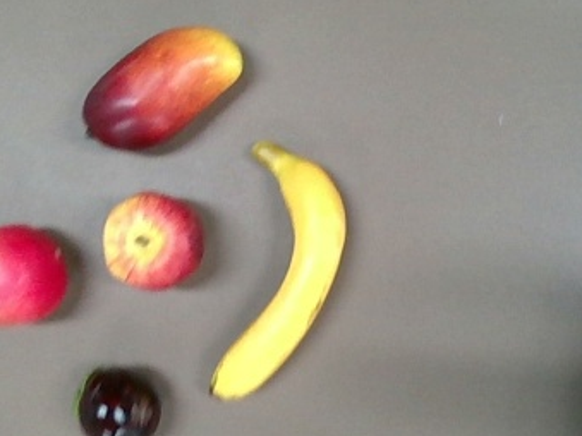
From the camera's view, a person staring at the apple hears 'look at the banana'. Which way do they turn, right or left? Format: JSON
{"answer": "right"}
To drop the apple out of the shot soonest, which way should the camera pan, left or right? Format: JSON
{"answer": "right"}
